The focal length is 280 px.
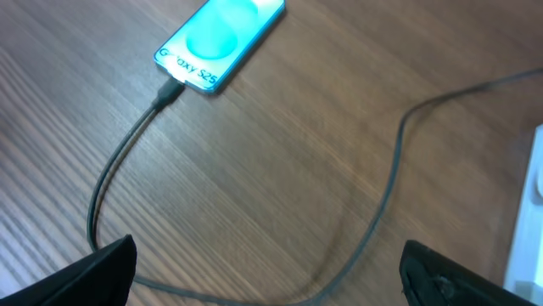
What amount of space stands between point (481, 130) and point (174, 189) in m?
0.302

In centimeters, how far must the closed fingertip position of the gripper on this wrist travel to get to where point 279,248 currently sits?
12.4

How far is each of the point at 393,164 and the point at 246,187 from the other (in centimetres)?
13.5

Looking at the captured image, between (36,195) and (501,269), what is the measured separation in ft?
1.224

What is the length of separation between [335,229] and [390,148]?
0.096m

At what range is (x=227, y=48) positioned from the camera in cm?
26.7

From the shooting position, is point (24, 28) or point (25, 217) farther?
point (24, 28)

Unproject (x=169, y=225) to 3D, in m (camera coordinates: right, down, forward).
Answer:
(-0.076, 0.056, 0.208)

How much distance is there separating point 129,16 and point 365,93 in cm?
25.1

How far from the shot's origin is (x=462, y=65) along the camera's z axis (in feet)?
1.012

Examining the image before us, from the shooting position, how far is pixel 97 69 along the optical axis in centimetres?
25.0

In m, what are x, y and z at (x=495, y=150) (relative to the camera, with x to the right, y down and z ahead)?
(0.224, -0.001, 0.270)

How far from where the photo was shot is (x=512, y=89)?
30.3cm

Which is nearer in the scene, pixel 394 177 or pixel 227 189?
pixel 227 189

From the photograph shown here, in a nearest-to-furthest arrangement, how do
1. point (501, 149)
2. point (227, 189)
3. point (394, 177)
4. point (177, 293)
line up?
1. point (177, 293)
2. point (227, 189)
3. point (394, 177)
4. point (501, 149)

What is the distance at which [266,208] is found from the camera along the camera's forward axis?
0.727 feet

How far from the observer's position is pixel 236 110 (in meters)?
0.251

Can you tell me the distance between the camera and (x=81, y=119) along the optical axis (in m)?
0.231

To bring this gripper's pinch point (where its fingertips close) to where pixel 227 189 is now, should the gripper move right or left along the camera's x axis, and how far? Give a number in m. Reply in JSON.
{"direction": "left", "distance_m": 0.033}

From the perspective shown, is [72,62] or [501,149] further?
[501,149]

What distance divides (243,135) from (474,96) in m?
0.253

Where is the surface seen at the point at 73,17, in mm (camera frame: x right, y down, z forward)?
(-193, -133, 269)

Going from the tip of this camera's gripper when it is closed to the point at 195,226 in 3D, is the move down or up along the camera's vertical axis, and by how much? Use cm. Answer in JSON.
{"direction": "down", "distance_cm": 2.2}

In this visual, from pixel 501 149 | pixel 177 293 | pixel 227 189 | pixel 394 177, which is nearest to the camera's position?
pixel 177 293

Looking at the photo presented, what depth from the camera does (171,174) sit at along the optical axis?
22.3 centimetres

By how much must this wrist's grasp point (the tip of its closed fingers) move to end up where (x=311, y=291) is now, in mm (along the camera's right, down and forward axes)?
(32, 68, 109)

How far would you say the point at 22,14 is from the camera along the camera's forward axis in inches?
10.37
